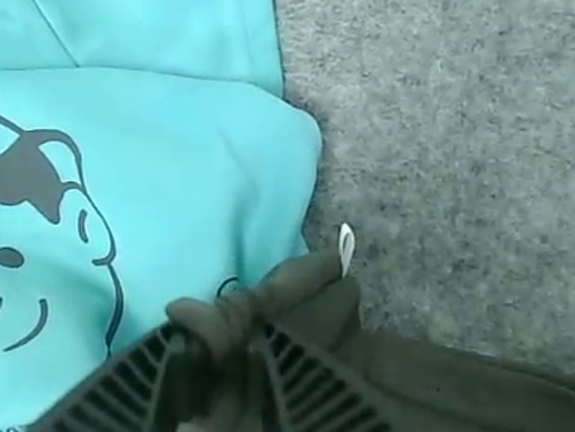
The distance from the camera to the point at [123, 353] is 11.8 cm.
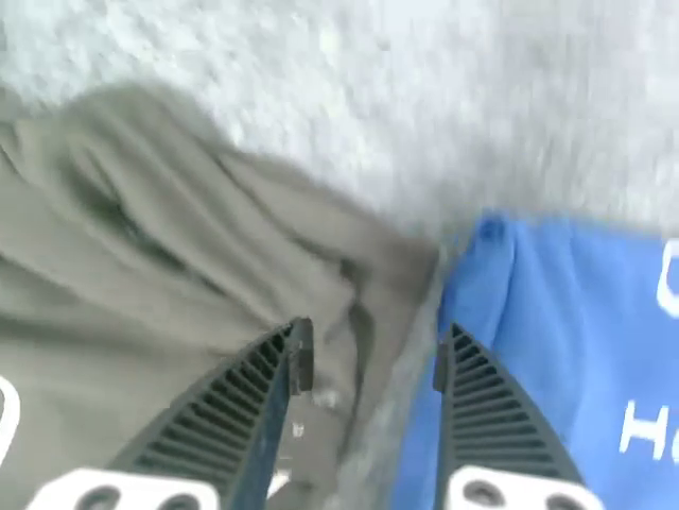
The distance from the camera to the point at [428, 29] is 19.3 cm.
